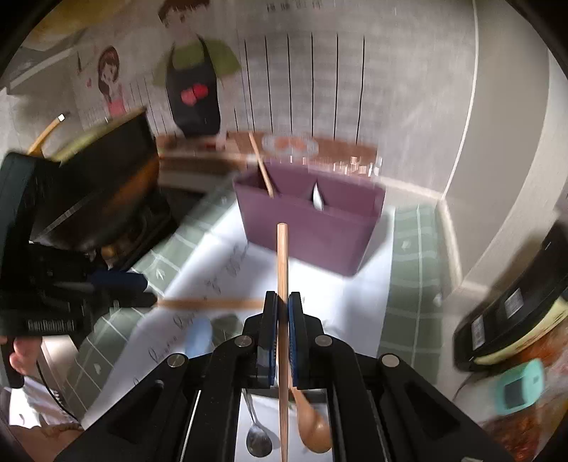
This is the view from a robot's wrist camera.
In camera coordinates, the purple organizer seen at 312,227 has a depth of 10.2 in.
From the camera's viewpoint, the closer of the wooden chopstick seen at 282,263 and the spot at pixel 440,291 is the wooden chopstick seen at 282,263.
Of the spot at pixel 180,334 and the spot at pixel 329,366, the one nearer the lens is the spot at pixel 329,366.
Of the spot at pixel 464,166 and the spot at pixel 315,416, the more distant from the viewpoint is the spot at pixel 464,166.
